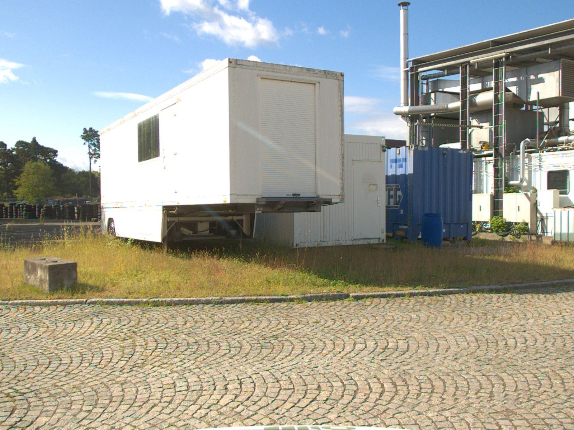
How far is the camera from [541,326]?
23.4ft

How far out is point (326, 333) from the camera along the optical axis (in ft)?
22.8

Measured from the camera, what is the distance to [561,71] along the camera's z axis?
20045 mm

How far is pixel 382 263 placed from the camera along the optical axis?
11990mm

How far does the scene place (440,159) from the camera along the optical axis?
17260mm

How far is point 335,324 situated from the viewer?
7348mm

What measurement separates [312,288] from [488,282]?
3.16 m

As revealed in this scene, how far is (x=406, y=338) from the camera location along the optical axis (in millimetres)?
6591

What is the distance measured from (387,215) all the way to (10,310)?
11524mm

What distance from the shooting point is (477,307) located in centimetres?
851

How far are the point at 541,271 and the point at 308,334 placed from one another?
21.2 ft

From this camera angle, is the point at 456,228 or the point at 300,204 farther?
the point at 456,228

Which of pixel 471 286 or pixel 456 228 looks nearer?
pixel 471 286

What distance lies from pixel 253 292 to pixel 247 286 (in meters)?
0.29

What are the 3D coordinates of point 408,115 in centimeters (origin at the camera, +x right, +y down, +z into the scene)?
(524, -410, 2508)

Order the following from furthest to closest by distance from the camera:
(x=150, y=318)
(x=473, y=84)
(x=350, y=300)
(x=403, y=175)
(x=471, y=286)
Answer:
(x=473, y=84)
(x=403, y=175)
(x=471, y=286)
(x=350, y=300)
(x=150, y=318)

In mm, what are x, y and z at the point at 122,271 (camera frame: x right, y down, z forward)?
(-3263, 1077, 11463)

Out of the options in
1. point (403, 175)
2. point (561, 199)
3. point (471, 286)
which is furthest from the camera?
point (561, 199)

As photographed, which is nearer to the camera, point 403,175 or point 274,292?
point 274,292

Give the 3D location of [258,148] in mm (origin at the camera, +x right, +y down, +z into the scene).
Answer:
(-519, -1137, 10408)

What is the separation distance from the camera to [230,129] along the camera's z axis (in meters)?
10.1

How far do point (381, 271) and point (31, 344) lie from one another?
6541 mm

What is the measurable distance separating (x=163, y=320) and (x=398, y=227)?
10804mm
